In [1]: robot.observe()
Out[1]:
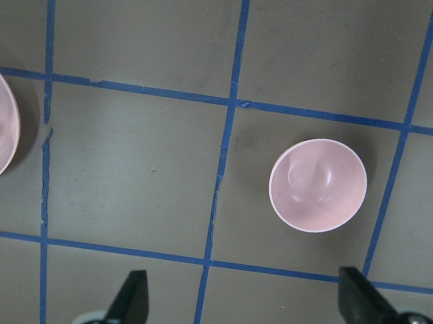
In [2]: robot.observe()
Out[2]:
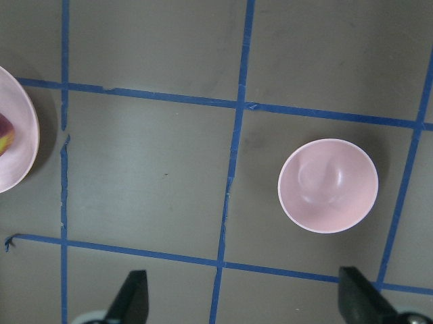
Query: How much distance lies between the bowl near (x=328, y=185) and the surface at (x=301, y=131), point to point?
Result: 84 millimetres
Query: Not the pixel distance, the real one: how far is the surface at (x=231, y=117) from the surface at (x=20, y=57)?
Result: 301 millimetres
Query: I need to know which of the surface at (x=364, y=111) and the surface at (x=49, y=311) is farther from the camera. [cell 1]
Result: The surface at (x=49, y=311)
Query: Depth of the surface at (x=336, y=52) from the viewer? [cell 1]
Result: 399 millimetres
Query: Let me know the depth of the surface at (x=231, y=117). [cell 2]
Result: 425 millimetres
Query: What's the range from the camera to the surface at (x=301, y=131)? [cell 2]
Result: 423 millimetres
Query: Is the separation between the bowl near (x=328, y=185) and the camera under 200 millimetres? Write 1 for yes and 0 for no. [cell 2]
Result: 0
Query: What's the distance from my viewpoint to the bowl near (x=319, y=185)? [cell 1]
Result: 437 millimetres
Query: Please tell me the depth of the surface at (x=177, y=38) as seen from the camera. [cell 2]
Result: 409 millimetres
